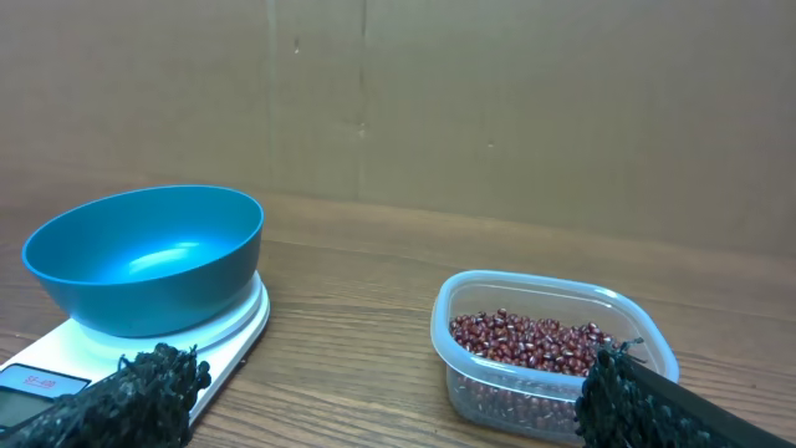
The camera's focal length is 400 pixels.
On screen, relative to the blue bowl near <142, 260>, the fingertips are lower.
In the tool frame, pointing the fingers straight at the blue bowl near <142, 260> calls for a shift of 23.8 centimeters to the left and 11.8 centimeters down.
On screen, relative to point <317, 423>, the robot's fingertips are higher.
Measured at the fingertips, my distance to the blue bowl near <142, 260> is 36.6 centimeters.
